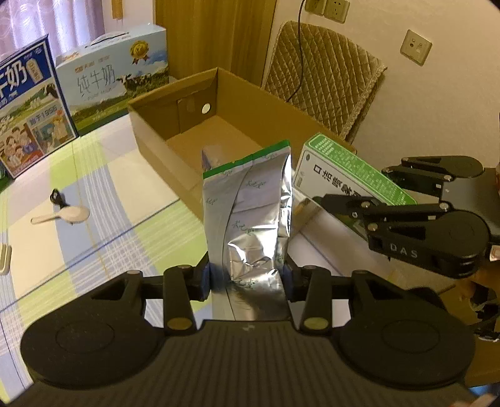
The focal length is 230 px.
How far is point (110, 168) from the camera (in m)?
0.413
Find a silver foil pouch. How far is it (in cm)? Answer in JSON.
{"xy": [247, 194], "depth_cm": 13.0}
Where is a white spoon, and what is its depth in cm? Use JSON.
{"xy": [70, 213], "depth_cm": 32.7}
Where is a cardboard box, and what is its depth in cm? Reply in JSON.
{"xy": [103, 74], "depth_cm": 38.9}
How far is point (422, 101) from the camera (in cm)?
52.1
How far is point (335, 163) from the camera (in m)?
0.178
